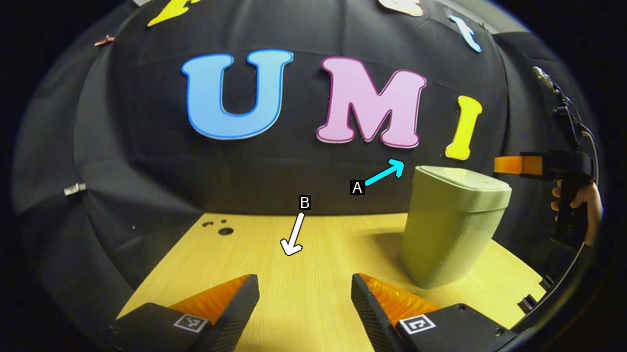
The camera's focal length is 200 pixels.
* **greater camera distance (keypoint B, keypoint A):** keypoint A
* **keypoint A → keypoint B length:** 485 millimeters
